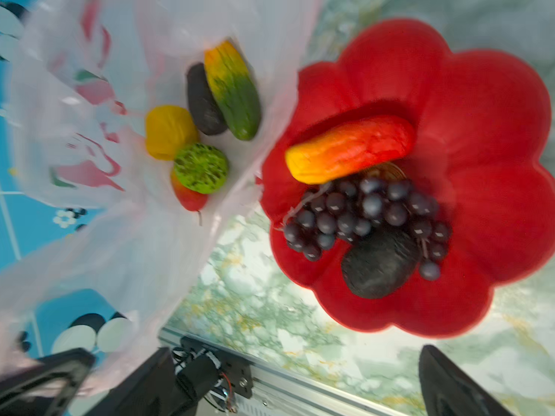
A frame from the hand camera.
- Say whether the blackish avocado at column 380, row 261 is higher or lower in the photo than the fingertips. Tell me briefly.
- In the photo, the blackish avocado at column 380, row 261 appears higher than the fingertips.
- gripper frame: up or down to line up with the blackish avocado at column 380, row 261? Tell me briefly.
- Move the gripper down.
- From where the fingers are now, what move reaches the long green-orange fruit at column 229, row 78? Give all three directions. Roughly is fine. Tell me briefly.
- 72mm left, 95mm up and 263mm forward in the hand's frame.
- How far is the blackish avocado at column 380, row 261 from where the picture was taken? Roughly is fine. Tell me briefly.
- Looks like 218mm.
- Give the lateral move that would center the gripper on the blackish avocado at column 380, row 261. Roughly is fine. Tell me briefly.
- Best guess: 78mm right.
